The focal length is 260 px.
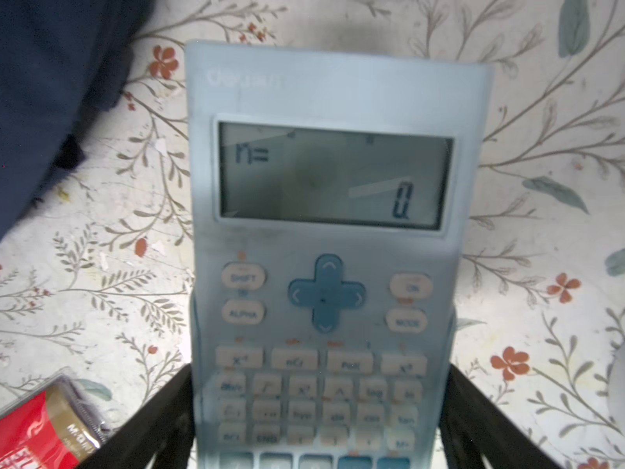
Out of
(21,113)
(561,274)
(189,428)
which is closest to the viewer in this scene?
(189,428)

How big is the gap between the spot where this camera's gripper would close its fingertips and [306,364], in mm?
25

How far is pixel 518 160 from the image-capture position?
12.4 cm

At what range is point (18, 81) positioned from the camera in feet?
0.335

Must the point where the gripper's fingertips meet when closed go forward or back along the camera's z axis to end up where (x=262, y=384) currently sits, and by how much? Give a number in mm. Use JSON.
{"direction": "back", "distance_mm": 19}

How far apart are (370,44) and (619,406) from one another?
0.220 m

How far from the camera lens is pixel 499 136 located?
0.123 m

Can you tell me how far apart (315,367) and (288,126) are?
6.1 centimetres

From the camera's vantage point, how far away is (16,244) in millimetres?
164

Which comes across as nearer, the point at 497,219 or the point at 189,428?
the point at 189,428

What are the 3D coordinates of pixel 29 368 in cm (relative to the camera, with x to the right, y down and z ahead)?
(-18.6, 8.3, 18.0)

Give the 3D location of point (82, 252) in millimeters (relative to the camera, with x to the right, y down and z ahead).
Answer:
(-136, 10, 160)

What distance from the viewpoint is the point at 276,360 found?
0.246ft

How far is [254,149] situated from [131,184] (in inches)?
4.76

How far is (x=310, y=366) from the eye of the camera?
7.5cm

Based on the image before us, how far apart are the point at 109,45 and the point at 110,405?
0.199 meters

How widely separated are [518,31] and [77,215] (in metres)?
0.245

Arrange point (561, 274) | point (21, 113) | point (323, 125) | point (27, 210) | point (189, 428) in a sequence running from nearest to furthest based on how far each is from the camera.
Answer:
1. point (323, 125)
2. point (189, 428)
3. point (21, 113)
4. point (561, 274)
5. point (27, 210)

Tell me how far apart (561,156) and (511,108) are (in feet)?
0.106

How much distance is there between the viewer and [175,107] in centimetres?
13.8

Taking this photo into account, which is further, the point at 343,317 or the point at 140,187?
the point at 140,187

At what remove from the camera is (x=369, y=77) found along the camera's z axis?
0.060 metres

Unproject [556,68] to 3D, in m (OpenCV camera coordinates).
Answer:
(0.112, -0.071, 0.115)

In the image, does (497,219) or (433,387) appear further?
(497,219)

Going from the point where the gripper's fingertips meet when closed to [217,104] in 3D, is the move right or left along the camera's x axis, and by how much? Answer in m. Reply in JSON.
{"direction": "left", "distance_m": 0.024}

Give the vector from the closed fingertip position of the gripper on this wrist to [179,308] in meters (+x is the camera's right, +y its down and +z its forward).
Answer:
(-0.080, -0.008, 0.064)

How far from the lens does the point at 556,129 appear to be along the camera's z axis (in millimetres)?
120
